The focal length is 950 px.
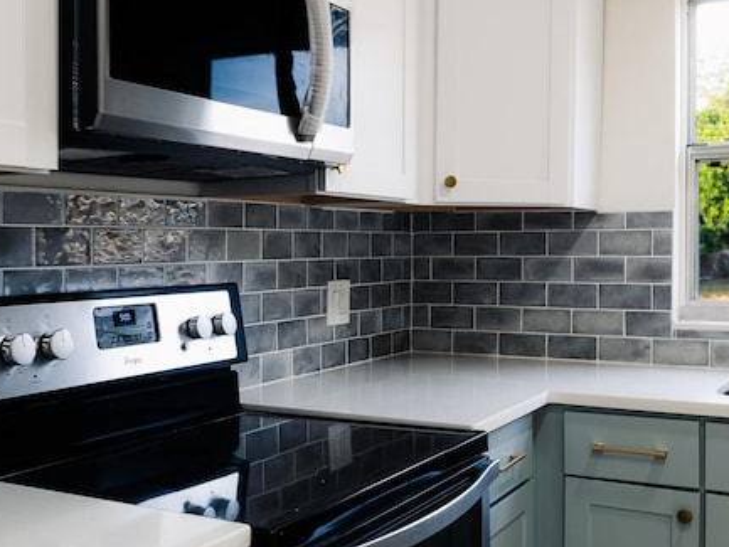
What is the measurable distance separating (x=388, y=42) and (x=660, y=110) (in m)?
0.97

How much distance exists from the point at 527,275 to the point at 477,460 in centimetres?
121

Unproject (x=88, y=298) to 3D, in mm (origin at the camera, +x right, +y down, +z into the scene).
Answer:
(-487, 45, 1651)

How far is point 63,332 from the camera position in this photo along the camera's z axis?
1.56m

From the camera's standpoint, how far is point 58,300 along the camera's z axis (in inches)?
62.7

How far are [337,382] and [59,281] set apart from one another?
87cm

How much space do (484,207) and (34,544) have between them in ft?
6.13

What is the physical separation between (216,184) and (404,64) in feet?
1.97

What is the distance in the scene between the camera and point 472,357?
2.96 meters

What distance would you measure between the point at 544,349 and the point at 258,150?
1568mm

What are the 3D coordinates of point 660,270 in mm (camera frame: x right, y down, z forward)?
(839, -10, 2769)

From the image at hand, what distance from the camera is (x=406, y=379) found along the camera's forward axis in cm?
246

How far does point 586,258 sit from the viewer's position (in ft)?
9.39

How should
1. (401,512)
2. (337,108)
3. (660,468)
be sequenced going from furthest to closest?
1. (660,468)
2. (337,108)
3. (401,512)

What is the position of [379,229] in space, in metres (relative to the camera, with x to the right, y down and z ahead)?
(0.04, -0.13, 2.89)

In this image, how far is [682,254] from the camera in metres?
2.83

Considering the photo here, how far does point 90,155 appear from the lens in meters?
1.43

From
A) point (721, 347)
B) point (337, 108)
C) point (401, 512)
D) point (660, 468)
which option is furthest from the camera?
point (721, 347)

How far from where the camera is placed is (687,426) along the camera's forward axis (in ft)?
7.21

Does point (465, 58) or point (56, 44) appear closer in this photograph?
point (56, 44)

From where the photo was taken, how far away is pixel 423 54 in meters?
2.46

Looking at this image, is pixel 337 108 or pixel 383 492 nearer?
pixel 383 492
